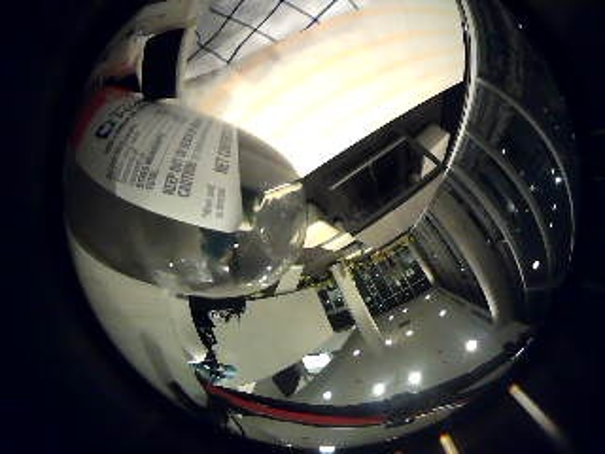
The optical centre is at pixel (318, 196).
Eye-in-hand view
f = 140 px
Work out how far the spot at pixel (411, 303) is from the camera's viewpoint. 3.343 metres
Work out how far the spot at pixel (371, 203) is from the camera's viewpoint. 2.030 metres
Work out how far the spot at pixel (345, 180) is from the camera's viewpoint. 1.370 metres
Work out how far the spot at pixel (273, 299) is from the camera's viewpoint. 2.448 metres
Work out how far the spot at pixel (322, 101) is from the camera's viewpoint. 0.262 metres
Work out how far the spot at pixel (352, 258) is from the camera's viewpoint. 4.013 metres
